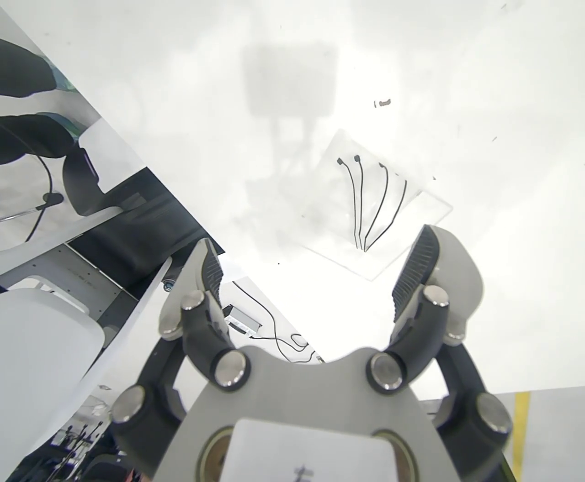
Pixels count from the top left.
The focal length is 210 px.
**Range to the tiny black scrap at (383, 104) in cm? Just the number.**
15.1

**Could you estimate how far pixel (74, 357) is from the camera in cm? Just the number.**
29.0

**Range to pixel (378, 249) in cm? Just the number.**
22.0

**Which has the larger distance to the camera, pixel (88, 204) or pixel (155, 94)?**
pixel (88, 204)

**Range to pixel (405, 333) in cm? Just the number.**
6.7

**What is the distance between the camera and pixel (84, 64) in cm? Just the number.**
15.3

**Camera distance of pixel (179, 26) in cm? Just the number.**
13.8

